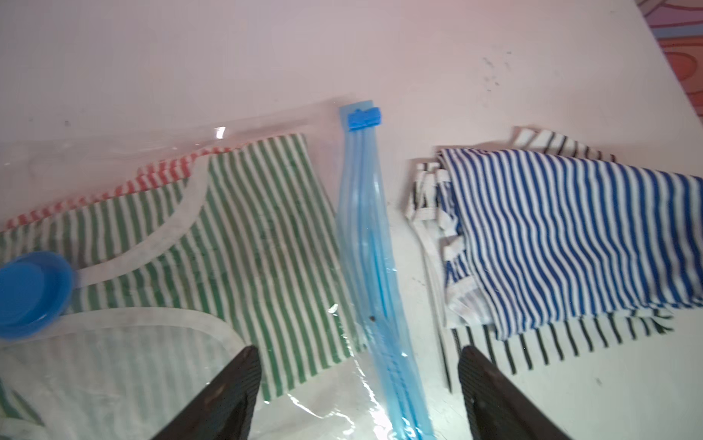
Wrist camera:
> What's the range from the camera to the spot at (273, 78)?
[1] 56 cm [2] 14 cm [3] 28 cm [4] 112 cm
3
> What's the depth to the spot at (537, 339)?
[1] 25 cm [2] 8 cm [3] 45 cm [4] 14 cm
1
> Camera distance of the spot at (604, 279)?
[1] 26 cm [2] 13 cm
1
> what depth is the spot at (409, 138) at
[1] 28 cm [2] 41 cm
1
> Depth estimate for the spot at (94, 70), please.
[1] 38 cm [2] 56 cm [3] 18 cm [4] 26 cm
4
